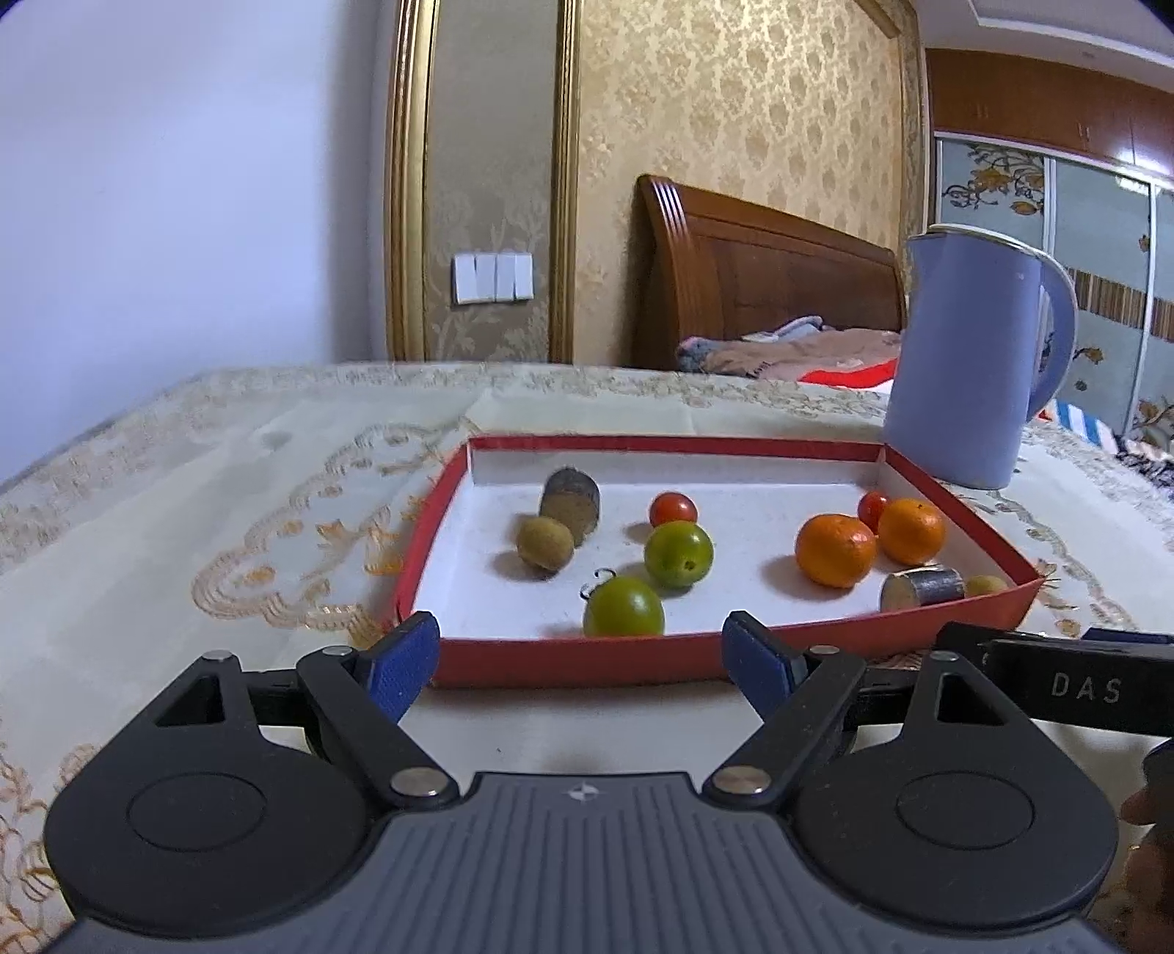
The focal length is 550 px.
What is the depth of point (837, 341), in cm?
148.5
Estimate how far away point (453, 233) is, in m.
0.916
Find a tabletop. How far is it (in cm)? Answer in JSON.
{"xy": [219, 514], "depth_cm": 31.8}
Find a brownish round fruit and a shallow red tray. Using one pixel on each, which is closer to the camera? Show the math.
Brownish round fruit: pixel (545, 543), depth: about 27.2 cm
Shallow red tray: pixel (557, 664), depth: about 19.6 cm
Compare the depths: 19.6 < 27.2
Closer: shallow red tray
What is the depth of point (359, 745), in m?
0.064
